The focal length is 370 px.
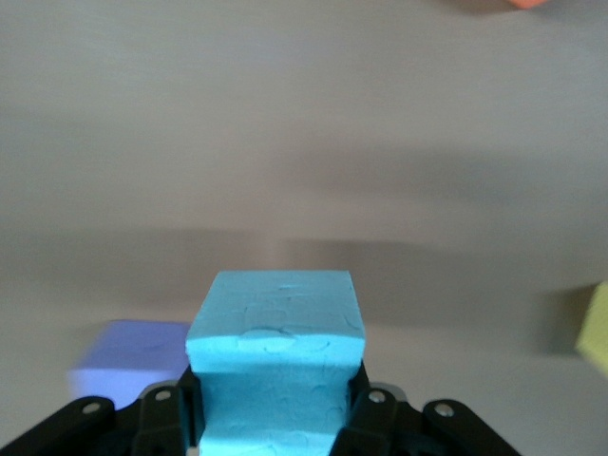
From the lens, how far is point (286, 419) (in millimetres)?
135

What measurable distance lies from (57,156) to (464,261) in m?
0.31

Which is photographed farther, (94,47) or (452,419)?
(94,47)

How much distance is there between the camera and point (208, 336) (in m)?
0.12

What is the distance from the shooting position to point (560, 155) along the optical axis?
10.17 inches

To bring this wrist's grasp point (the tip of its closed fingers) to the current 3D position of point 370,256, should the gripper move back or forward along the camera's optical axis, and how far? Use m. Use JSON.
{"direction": "forward", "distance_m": 0.120}

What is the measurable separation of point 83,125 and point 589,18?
1.118ft

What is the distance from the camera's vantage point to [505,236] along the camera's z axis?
0.913 ft

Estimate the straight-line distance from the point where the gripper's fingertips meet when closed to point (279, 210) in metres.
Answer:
0.13

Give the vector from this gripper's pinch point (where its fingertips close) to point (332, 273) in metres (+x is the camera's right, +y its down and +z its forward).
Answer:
(0.023, -0.039, 0.011)

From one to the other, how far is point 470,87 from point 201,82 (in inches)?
7.08

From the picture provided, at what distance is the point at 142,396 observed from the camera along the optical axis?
115mm

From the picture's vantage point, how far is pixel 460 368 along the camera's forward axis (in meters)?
0.32

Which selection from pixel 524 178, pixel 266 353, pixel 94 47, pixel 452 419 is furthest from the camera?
pixel 524 178

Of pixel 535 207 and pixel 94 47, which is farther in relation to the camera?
pixel 535 207

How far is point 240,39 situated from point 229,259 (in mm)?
156

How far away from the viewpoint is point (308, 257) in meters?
0.28

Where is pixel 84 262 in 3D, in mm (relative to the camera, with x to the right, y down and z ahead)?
(-177, 26, 290)

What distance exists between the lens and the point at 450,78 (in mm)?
242

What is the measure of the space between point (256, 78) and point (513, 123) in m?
0.18

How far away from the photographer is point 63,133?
25.7 cm

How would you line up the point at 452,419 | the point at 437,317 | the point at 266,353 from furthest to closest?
the point at 437,317 > the point at 266,353 > the point at 452,419

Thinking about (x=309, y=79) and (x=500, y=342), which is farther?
(x=500, y=342)

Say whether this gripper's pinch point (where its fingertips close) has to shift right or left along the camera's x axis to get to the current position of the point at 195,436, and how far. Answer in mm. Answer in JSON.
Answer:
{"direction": "left", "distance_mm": 27}

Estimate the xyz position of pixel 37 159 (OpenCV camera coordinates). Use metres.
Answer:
(-0.194, -0.051, 0.263)

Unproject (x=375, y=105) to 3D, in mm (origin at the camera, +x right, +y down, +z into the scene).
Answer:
(47, -84, 248)
